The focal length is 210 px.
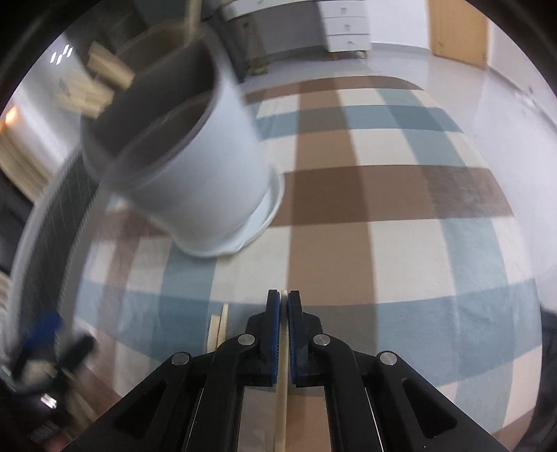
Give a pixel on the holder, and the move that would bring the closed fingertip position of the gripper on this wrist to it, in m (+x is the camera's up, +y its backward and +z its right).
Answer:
(181, 146), offset (0.084, 0.038, -0.053)

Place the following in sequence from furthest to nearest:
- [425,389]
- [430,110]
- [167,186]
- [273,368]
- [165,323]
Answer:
[430,110], [165,323], [167,186], [273,368], [425,389]

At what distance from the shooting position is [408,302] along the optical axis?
12.7cm

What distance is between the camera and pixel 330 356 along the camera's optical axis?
71mm

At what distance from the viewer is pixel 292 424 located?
0.11 m

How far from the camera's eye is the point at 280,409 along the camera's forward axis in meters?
0.11

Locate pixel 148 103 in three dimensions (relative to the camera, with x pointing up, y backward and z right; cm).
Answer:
(9.8, -10.6, -9.6)

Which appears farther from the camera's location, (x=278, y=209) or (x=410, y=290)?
(x=278, y=209)

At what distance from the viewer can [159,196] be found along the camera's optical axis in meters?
0.11

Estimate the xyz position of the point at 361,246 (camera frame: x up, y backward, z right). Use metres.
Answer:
(-0.004, -0.156, 0.059)

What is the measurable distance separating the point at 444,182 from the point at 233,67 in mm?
1729

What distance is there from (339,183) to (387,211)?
52 mm

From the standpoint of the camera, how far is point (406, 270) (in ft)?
0.45

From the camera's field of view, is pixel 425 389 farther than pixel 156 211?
No

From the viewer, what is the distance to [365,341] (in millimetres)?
124

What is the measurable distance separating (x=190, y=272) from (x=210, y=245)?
40 mm

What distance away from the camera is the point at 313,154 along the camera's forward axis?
0.701 feet

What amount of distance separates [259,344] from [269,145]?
22.4 centimetres
